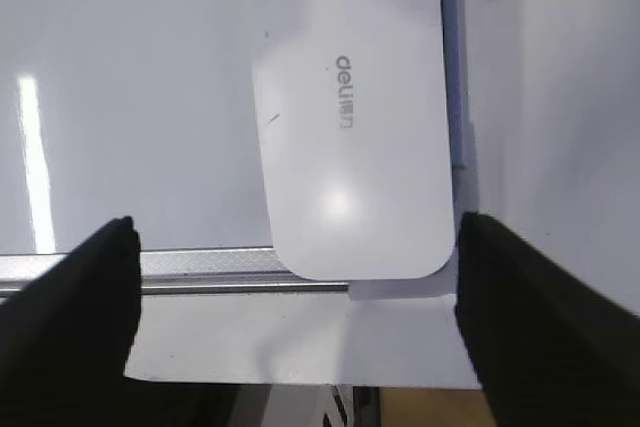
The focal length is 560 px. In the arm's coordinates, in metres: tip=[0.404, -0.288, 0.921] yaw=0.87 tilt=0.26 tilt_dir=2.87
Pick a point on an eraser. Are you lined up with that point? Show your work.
Eraser: pixel (349, 84)
Spot straight below the gripper: (313, 172)
Offset right in the picture ≈ 0.011 m
Offset up in the picture ≈ 0.029 m
Picture right, in the arm's axes = (cos(yaw), sin(yaw)) = (cos(0.87), sin(0.87)) = (0.645, 0.764)
Picture up, in the arm's axes = (-sin(yaw), cos(yaw)) = (-0.764, 0.645)
Move = offset right × picture right + offset up × picture up = 0.011 × (0.645, 0.764) + 0.029 × (-0.764, 0.645) = (-0.015, 0.027) m
Target = tip + move = (0.404, -0.288) + (-0.015, 0.027) = (0.389, -0.261) m
Length of the move = √((-0.015)² + 0.027²) = 0.031 m
Lined up (within 0.02 m)? 0.031 ≥ 0.02, so no
